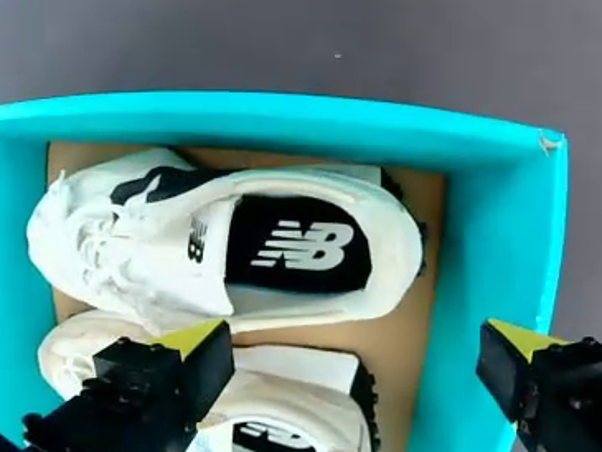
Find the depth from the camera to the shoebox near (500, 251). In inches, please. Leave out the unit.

5.8

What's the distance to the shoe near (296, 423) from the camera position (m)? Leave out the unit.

0.182

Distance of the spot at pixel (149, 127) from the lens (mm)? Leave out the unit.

161

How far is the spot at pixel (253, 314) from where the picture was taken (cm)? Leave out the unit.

16.7

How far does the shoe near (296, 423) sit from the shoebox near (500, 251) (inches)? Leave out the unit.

5.8

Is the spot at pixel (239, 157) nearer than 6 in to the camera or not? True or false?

false

